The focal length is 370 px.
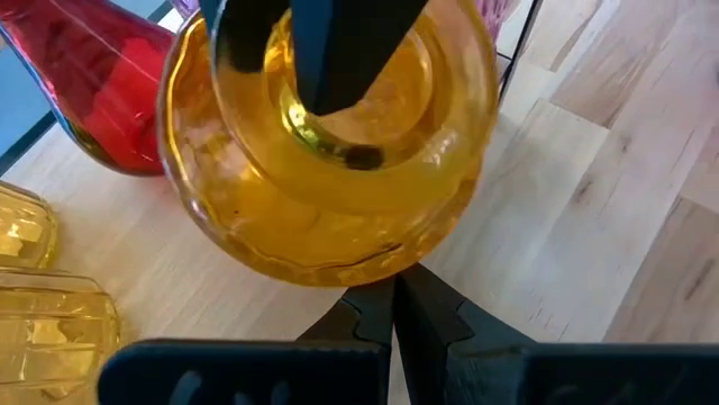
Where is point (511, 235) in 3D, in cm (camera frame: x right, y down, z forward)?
(8.1, 1.6, 19.5)

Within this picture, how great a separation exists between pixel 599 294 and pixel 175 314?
0.201 meters

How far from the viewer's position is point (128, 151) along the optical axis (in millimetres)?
151

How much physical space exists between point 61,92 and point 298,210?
12.0 centimetres

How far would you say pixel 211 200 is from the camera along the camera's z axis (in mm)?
72

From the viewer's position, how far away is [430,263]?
195 mm

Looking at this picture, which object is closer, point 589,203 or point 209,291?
point 209,291

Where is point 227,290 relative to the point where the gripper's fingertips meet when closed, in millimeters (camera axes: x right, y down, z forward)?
(-69, 18, 49)

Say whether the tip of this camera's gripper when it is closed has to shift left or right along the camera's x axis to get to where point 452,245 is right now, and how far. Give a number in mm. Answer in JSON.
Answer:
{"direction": "right", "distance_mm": 39}

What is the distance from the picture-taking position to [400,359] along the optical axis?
178 mm

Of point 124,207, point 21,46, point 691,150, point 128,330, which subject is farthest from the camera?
point 691,150

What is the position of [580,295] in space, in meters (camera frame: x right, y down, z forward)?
(0.109, 0.045, 0.181)

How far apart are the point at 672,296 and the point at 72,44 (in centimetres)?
27.4

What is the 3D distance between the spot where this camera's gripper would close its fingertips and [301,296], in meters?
0.060

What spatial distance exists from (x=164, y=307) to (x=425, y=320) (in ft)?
0.446

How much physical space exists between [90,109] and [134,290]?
8.0 centimetres

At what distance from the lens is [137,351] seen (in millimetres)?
34

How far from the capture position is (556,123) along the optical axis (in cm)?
21.6

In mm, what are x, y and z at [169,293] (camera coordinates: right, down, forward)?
(-86, 39, 161)

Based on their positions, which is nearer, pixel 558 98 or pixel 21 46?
pixel 21 46

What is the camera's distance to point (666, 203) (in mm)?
192

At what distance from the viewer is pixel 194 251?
0.548 ft

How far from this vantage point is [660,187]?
195 mm

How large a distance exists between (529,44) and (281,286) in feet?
0.719

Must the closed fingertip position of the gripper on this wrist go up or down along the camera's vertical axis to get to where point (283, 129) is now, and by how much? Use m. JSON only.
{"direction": "up", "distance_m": 0.033}

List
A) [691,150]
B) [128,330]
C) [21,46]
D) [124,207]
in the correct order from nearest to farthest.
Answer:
[21,46], [128,330], [124,207], [691,150]

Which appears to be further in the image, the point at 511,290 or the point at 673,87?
the point at 673,87
